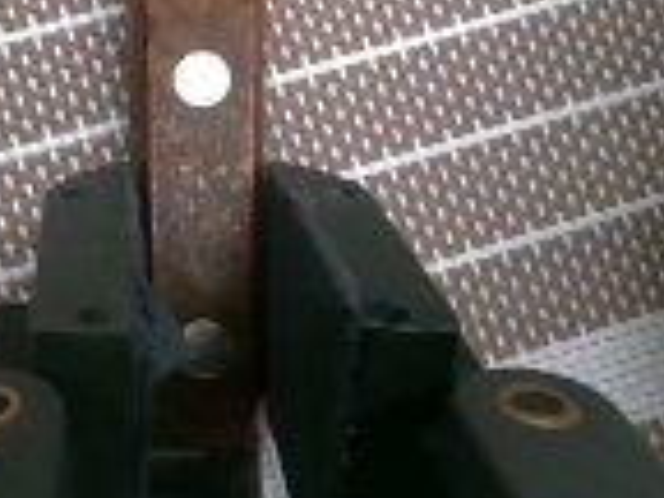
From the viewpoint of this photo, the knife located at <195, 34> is 94 millimeters away.
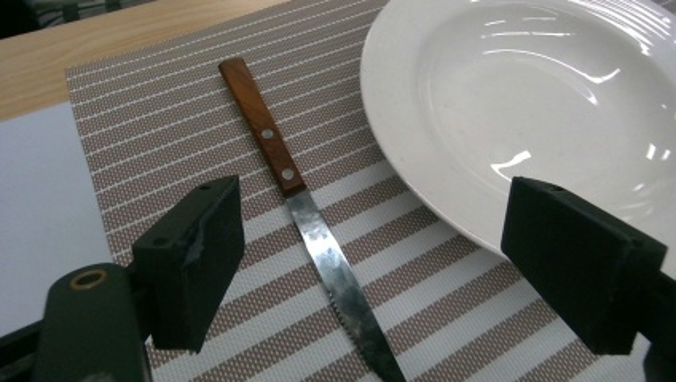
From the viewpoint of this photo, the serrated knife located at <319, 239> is 174 millimeters away.
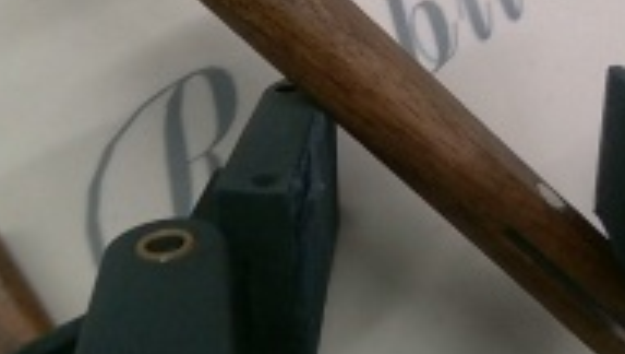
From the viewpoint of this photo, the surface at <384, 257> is 112 millimeters away.
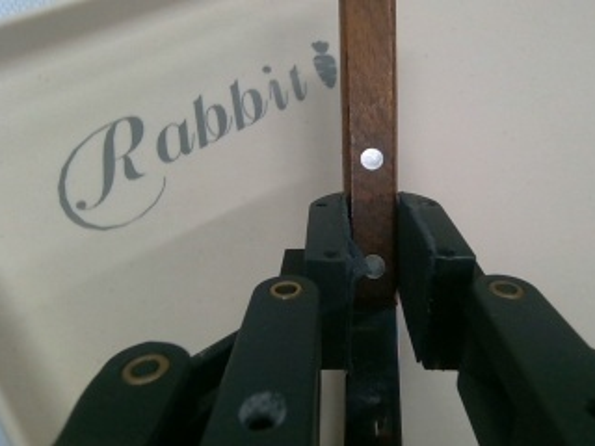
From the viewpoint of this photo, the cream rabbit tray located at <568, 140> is 150 millimeters away.
